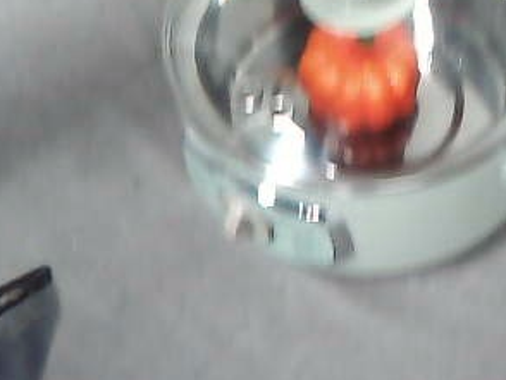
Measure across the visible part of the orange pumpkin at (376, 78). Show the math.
Physical span ≈ 7.7 cm
Endpoints: (300, 82), (419, 77)
Span in the image = √((419 − 300)² + (82 − 77)²) = 119 px
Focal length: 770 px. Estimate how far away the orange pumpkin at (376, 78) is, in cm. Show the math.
Depth = focal length × physical span / span in the image = 770 × 7.7 / 119 = 49.8 cm
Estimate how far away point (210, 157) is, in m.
0.437
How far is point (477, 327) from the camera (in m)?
0.499
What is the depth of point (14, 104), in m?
0.620
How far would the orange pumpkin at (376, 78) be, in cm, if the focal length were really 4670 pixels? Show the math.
Depth = focal length × physical span / span in the image = 4670 × 7.7 / 119 = 302.2 cm
